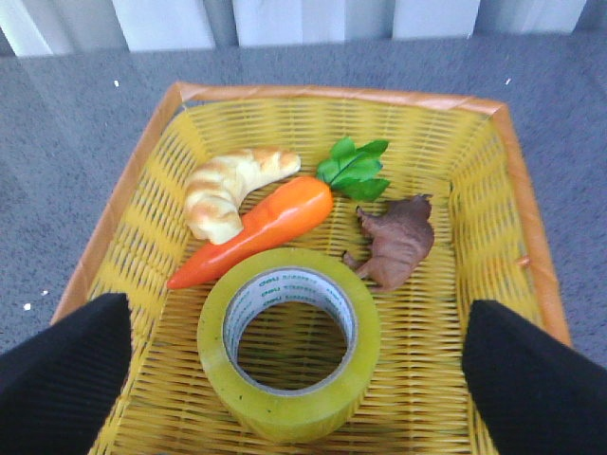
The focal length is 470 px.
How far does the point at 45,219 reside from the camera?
404 mm

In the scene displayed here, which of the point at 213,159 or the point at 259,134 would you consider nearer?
the point at 213,159

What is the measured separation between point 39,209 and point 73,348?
0.377 m

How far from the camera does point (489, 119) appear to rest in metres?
0.389

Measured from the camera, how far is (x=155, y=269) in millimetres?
343

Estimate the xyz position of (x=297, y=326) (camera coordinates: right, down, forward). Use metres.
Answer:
(-0.002, 0.080, 0.339)

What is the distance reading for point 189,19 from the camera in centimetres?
52.4

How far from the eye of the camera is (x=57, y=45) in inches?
21.79

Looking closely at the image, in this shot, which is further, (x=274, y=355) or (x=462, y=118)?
(x=462, y=118)

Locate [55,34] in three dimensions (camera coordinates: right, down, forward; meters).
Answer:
(-0.287, -0.213, 0.552)

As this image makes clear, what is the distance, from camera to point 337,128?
0.408 metres

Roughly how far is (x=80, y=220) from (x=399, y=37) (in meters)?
0.401

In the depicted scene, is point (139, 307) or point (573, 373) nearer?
point (573, 373)

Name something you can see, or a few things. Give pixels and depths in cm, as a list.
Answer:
- croissant (229,190): 35.1 cm
- orange carrot (261,228): 34.9 cm

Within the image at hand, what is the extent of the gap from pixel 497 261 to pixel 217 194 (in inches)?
7.97

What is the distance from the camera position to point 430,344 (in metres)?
0.325

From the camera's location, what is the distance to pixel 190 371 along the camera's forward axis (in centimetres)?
31.8
